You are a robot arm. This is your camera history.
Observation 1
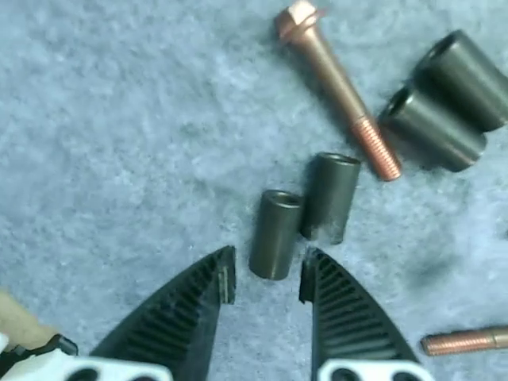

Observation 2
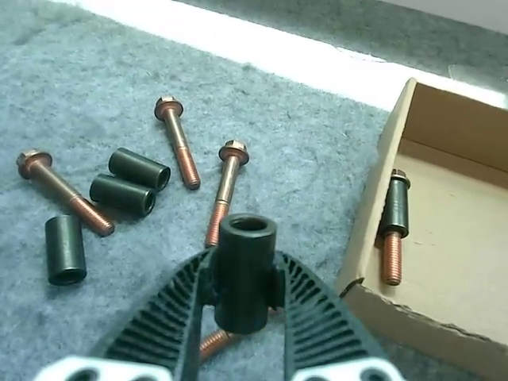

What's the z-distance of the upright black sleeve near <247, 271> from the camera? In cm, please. 11.4 cm
